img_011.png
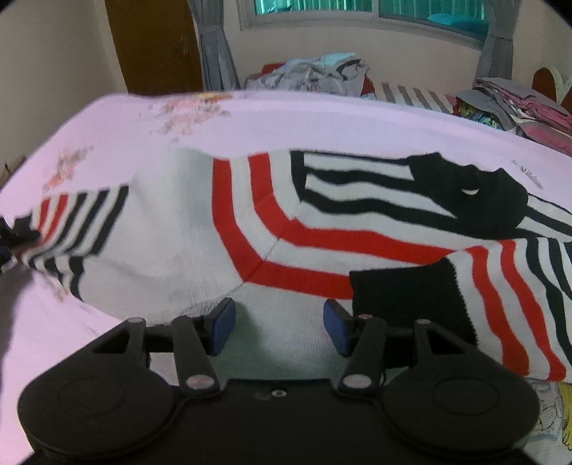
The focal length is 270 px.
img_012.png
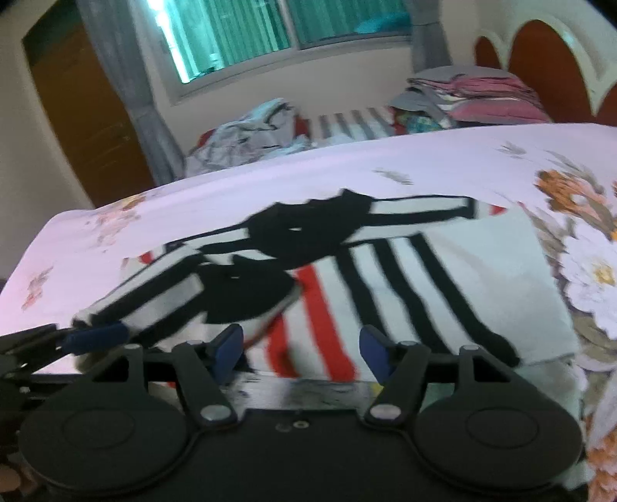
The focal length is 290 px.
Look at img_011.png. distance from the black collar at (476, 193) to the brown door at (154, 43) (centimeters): 209.2
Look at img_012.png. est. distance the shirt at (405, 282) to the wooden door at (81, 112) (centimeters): 230.3
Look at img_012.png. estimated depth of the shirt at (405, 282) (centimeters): 22.6
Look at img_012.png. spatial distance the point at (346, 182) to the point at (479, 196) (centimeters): 17.7
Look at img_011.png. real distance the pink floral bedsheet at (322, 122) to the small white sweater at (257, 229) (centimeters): 20.9
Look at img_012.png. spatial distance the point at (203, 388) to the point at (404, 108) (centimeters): 128.5
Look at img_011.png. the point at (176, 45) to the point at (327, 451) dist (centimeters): 204.6
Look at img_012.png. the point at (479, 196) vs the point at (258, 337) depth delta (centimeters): 8.0
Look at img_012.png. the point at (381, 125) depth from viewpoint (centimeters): 126.6
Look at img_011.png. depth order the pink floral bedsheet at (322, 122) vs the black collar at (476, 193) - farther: pink floral bedsheet
